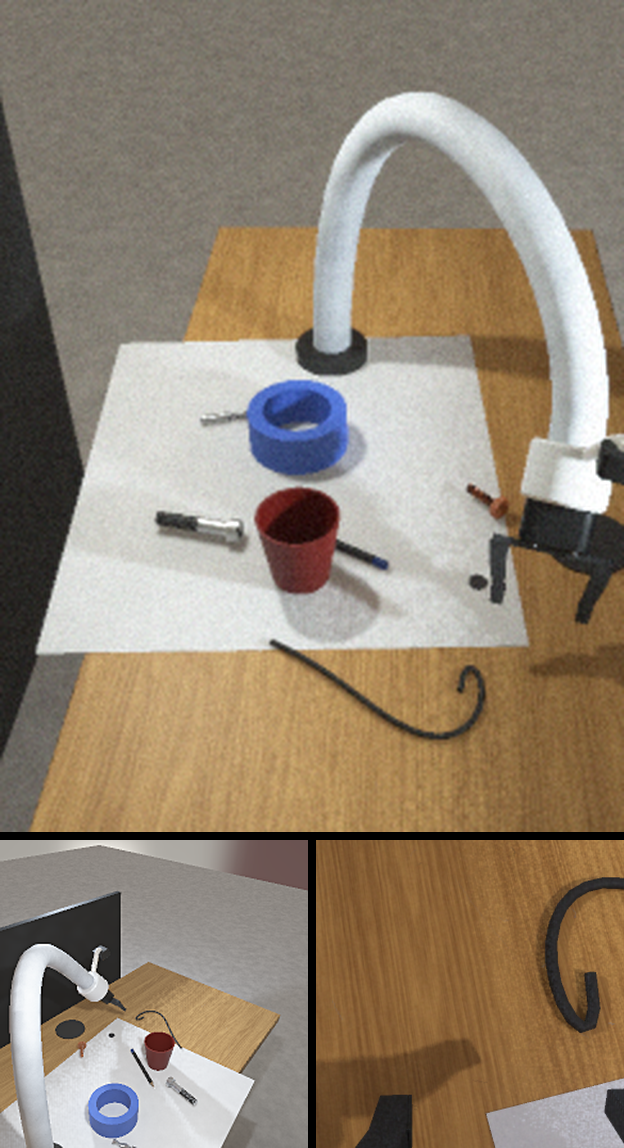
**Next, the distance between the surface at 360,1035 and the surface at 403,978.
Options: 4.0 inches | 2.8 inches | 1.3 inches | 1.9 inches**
1.3 inches

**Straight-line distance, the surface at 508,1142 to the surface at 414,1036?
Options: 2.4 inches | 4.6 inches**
2.4 inches

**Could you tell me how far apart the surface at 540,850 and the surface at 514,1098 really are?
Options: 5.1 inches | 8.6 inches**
5.1 inches

